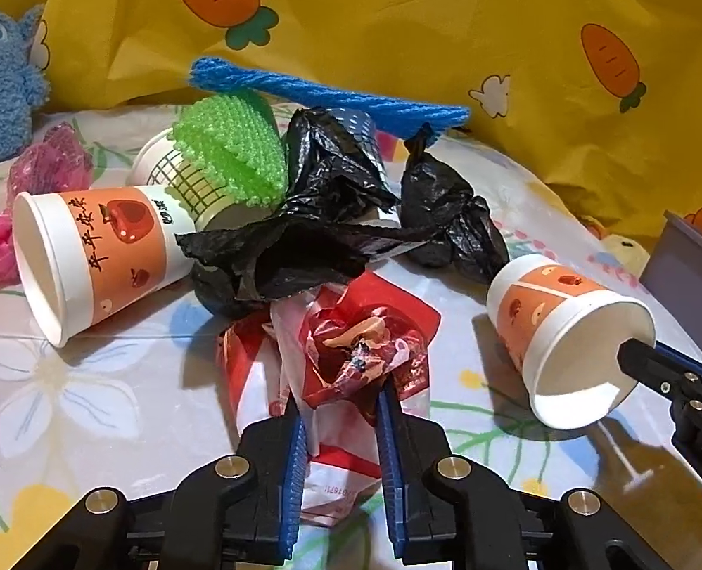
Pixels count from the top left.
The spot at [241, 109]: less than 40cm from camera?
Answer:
Yes
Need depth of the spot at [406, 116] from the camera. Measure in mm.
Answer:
Approx. 247mm
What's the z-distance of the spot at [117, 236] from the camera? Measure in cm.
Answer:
Approx. 16.1cm
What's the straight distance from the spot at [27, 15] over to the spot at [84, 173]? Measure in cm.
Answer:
Approx. 30.0cm
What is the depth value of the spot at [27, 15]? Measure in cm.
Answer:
Approx. 28.4cm
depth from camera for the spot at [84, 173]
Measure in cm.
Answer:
Approx. 20.5cm
